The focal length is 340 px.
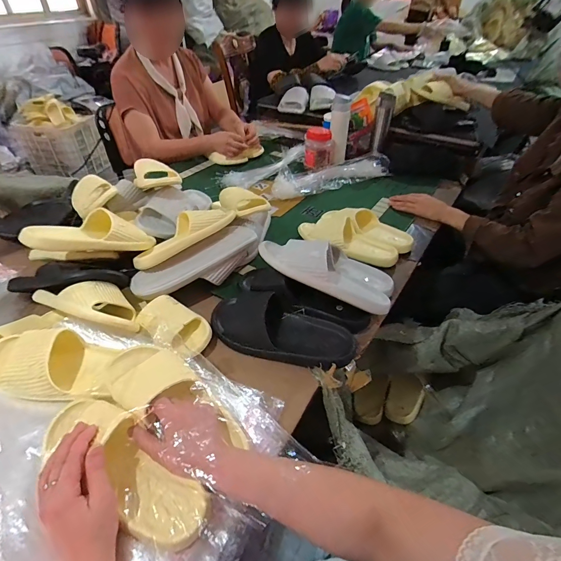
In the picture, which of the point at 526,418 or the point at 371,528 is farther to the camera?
the point at 526,418

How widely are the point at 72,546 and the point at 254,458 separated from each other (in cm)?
20.2

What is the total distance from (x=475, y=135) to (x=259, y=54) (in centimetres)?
136.9

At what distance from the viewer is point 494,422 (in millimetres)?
731

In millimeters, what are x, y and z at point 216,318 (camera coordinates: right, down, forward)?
(-126, 74, 669)

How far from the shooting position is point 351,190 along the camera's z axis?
1.13m

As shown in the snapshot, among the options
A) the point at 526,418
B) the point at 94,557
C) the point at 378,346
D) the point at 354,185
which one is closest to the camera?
the point at 94,557

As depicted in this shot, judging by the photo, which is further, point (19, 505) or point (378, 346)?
point (378, 346)

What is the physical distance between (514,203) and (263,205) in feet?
2.28

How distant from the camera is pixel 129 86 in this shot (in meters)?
1.22

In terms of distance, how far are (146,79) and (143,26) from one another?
157 millimetres

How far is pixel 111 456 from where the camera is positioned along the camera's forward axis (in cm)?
42.7

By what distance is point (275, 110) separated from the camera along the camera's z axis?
1549 millimetres

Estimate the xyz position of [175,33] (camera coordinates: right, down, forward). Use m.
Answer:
(-0.371, -0.872, 1.200)

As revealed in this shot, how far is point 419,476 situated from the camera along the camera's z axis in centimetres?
66.8

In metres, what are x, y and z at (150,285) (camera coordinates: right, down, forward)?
(-0.259, 0.010, 0.681)

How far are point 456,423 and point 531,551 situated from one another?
64.6 cm

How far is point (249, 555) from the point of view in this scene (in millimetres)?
411

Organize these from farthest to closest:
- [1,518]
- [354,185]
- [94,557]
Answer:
[354,185] > [1,518] > [94,557]

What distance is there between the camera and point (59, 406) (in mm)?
511

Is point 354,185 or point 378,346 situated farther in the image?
point 354,185

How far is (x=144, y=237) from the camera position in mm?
741

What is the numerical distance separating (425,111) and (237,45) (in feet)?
4.34
